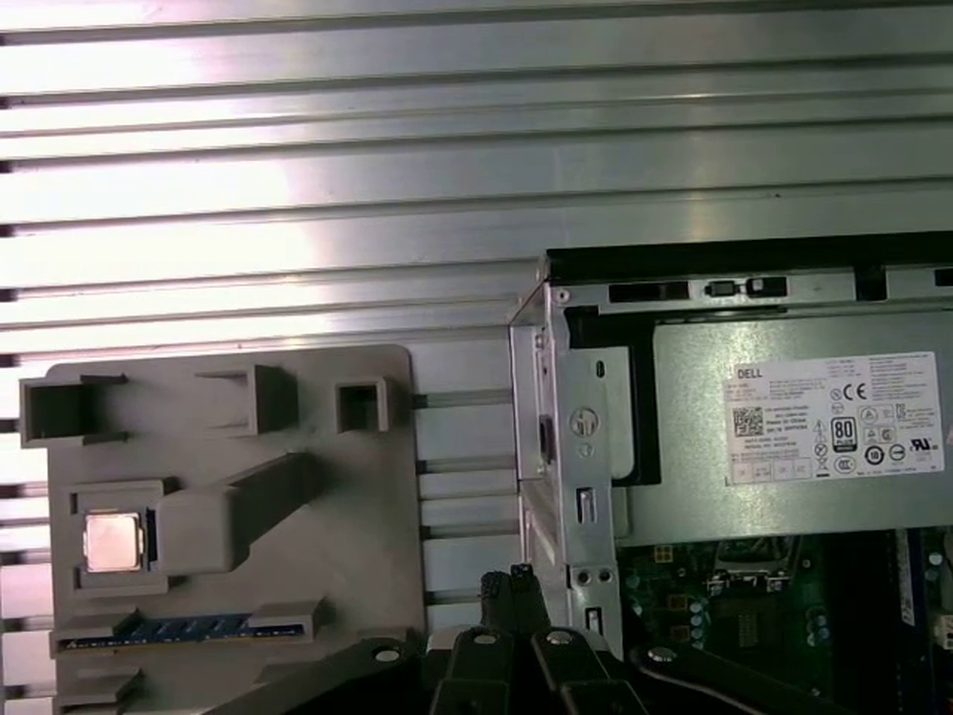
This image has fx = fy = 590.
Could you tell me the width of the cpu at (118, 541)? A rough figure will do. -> about 3 centimeters
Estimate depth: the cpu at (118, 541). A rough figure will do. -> about 33 centimeters
